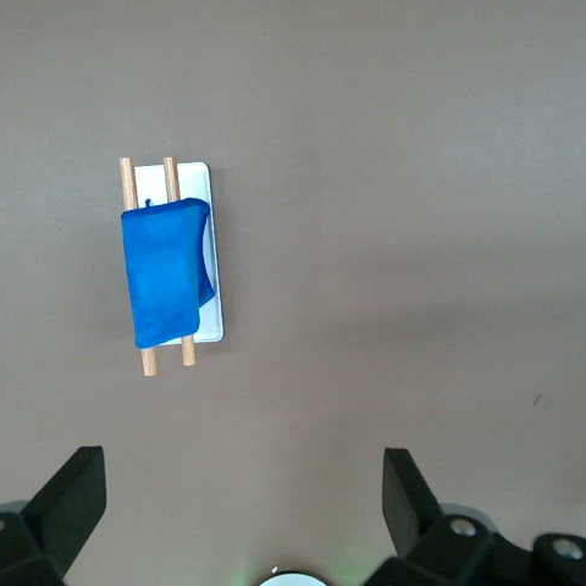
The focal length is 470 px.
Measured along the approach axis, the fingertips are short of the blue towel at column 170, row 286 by 14.5 inches.
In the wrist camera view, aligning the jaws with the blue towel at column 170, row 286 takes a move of 4.2 inches to the left and 1.7 inches up.
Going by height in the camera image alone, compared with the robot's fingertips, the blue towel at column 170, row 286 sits higher.
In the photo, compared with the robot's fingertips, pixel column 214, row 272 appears higher.
